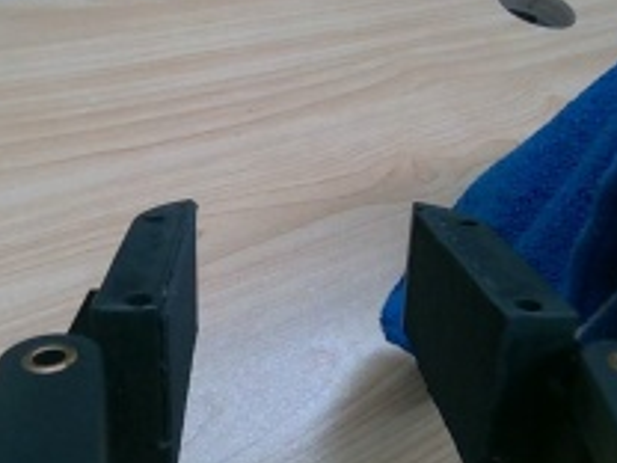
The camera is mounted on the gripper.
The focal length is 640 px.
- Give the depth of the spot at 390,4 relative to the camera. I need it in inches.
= 14.6
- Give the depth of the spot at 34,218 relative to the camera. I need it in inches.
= 8.6
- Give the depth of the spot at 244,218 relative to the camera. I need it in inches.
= 9.5
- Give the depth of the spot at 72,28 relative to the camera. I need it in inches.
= 11.6
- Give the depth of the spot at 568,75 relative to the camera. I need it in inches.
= 14.2
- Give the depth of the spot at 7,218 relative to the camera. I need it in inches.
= 8.5
